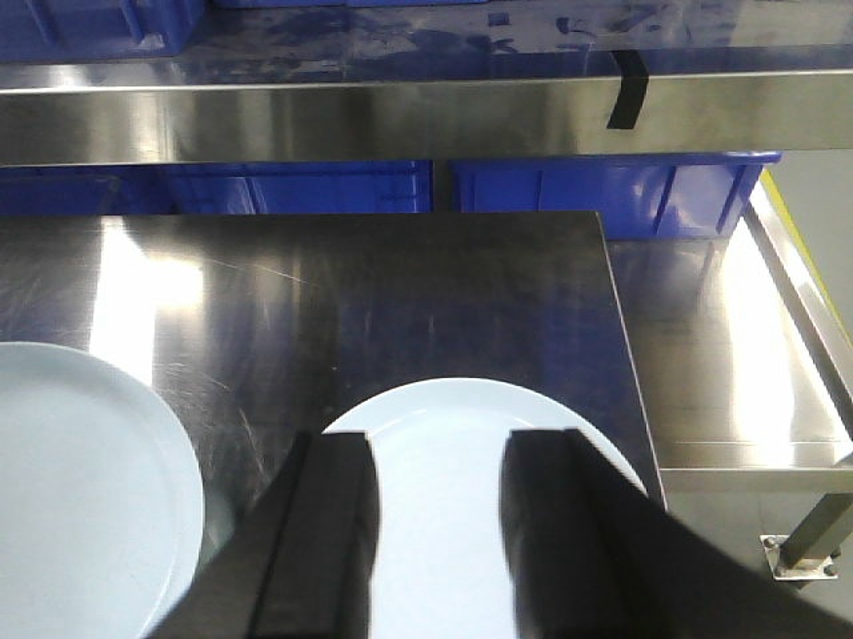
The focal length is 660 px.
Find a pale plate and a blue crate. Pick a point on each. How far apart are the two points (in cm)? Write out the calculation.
Pale plate: pixel (436, 431), depth: about 35.7 cm
Blue crate: pixel (307, 187), depth: about 95.9 cm
Difference in the image plane: about 29.6 cm
Depth difference = 95.9 - 35.7 = 60.2 cm
Distance = sqrt(difference in the image plane^2 + depth difference^2) = sqrt(29.6^2 + 60.2^2) = 67.1 cm
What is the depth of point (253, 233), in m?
0.485
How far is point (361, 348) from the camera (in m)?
0.404
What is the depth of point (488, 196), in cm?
95.9
